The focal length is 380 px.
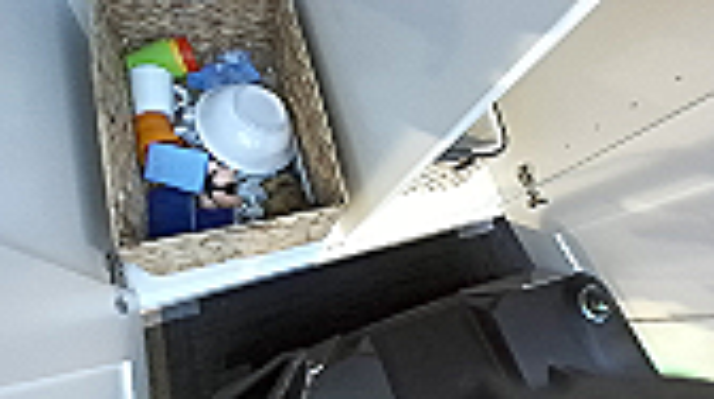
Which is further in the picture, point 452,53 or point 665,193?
point 665,193

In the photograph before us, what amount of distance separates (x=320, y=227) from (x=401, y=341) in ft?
0.719

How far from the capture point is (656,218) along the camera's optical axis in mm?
600

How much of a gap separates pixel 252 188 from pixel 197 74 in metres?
0.249

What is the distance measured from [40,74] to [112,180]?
0.156 meters

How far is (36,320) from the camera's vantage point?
327 mm

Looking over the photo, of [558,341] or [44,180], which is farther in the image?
[558,341]

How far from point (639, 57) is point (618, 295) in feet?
1.394

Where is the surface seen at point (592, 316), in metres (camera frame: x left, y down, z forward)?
(-0.386, 0.171, 0.608)

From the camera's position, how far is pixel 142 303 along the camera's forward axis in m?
0.631

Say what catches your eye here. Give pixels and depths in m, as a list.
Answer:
- white bowl (248,129): 0.634 m

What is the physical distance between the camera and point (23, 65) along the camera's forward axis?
438 mm

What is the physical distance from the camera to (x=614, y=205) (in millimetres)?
652

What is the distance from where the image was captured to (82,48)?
25.79 inches

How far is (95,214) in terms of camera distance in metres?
0.544

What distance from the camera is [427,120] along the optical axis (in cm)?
38.7

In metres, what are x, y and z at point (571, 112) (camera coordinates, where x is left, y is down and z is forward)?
(-0.383, -0.171, 0.662)

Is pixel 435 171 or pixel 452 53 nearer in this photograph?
pixel 452 53
